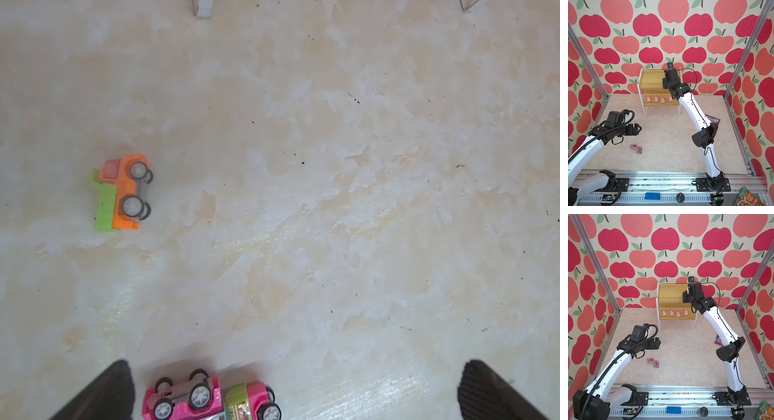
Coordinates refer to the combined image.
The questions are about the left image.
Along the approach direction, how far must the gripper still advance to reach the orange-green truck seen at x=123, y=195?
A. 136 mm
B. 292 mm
A
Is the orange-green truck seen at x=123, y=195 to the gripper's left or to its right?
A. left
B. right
A
